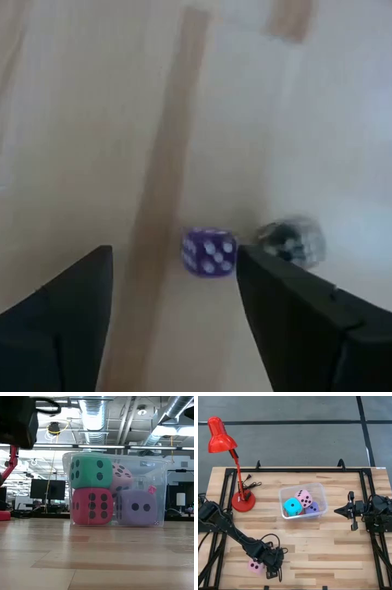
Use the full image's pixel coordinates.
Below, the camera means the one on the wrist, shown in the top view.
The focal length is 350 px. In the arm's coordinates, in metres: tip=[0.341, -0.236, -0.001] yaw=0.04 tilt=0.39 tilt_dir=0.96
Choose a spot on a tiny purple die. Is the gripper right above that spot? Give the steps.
Tiny purple die: pixel (208, 253)
Going straight down, the gripper lands at: (174, 257)
Offset right in the picture ≈ 0.008 m
Offset up in the picture ≈ 0.003 m
Picture right, in the arm's axes = (cos(yaw), sin(yaw)) = (cos(0.04), sin(0.04)) = (0.999, 0.040)
Picture up, in the arm's axes = (-sin(yaw), cos(yaw)) = (-0.040, 0.999)
Move = offset right × picture right + offset up × picture up = 0.008 × (0.999, 0.040) + 0.003 × (-0.040, 0.999) = (0.008, 0.003) m
Goal = tip + move = (0.341, -0.236) + (0.008, 0.003) = (0.349, -0.233) m
Distance to move = √(0.008² + 0.003²) = 0.009 m
Lined up (within 0.02 m)? 0.009 < 0.02, so yes
